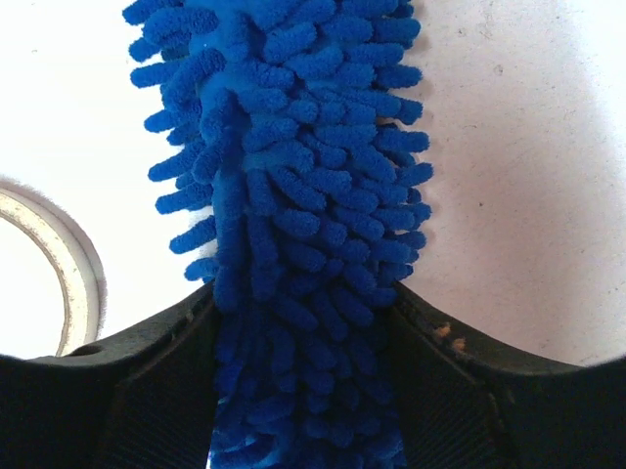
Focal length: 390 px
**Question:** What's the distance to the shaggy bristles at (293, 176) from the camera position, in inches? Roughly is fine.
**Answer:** 5 inches

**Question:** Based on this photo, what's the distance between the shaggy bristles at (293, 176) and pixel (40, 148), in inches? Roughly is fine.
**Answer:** 4 inches

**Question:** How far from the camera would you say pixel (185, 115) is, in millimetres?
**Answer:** 125 millimetres

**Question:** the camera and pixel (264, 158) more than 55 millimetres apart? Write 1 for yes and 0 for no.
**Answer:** 1

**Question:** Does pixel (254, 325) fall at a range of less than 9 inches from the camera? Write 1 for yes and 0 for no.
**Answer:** 1

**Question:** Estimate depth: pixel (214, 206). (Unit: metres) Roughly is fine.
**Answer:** 0.12 metres

